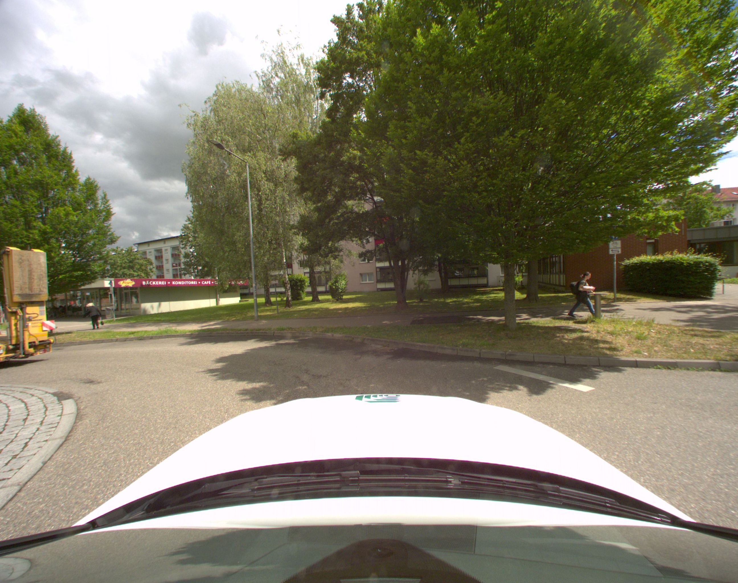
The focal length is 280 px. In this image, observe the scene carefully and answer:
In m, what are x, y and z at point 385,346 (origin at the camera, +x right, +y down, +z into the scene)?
(0.30, 1.54, 7.59)

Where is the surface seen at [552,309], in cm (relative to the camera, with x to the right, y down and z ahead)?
(693, 76, 1072)

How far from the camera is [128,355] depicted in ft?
28.0

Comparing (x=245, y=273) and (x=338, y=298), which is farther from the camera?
(x=338, y=298)

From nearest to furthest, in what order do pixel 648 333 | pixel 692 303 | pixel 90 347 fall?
pixel 648 333 → pixel 692 303 → pixel 90 347

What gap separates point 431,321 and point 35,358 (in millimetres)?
13636

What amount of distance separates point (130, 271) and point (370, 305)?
66634 mm

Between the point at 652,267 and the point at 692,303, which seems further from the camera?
the point at 652,267

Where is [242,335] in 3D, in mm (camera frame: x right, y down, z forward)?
(-5458, 1867, 11477)

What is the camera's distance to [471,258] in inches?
262

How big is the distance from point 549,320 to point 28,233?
826 inches

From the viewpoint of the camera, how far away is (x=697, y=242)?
17.2m

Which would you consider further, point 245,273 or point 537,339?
point 245,273

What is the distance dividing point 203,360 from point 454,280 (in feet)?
91.6

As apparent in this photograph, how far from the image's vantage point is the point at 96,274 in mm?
14503

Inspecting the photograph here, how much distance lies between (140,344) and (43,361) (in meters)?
2.51

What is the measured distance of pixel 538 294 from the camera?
16597mm

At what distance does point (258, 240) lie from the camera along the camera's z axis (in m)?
15.9

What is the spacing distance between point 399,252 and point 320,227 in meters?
3.69

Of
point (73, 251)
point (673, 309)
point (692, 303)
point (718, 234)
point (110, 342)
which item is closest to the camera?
point (673, 309)

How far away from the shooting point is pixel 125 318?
23.3m

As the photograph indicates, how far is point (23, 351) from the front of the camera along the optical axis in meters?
8.05

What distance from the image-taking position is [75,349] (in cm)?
1068
